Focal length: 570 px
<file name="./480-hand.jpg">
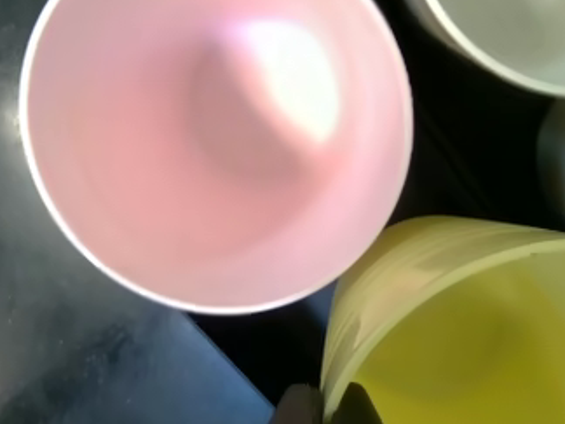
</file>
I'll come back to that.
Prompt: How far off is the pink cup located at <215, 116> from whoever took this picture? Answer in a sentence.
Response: The pink cup located at <215, 116> has a depth from the camera of 0.178m.

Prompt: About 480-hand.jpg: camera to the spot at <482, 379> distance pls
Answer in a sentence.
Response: The distance between the lens and the spot at <482, 379> is 0.162m.

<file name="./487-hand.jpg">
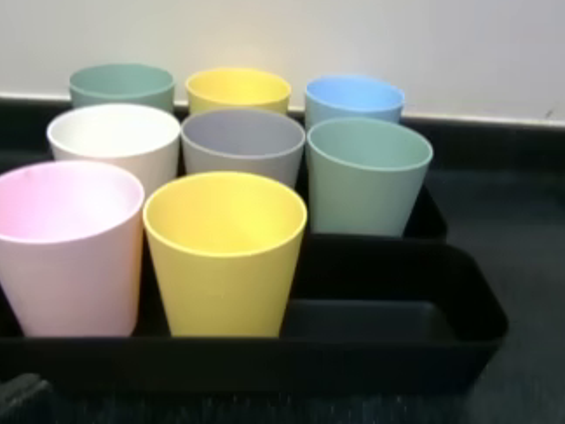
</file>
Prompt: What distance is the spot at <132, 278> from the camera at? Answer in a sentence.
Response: The distance from the camera to the spot at <132, 278> is 0.278m.

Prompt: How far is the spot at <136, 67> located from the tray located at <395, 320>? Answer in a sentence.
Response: The distance from the spot at <136, 67> to the tray located at <395, 320> is 0.265m.

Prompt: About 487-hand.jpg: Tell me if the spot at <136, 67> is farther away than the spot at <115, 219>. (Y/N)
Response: Y

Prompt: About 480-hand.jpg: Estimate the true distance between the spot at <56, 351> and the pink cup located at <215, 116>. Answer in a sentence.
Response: The pink cup located at <215, 116> lies at a distance from the spot at <56, 351> of about 0.109m.

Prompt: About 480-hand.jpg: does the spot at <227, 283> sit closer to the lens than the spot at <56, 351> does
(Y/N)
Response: Y

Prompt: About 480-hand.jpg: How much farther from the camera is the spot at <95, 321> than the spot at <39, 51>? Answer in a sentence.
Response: The depth of the spot at <95, 321> exceeds that of the spot at <39, 51> by 0.100m.

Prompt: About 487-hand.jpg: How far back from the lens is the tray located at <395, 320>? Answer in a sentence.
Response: The image puts the tray located at <395, 320> at a depth of 0.332m.

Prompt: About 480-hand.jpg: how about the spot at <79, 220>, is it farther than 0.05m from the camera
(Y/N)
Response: Y

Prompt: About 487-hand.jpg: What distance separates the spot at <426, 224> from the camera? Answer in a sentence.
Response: The estimated depth of the spot at <426, 224> from the camera is 0.369m.

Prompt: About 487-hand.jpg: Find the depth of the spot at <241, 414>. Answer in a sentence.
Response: Measured from the camera, the spot at <241, 414> is 0.268m away.

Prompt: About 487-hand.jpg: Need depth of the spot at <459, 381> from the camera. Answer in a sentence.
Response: Seen from the camera, the spot at <459, 381> lies at a depth of 0.277m.

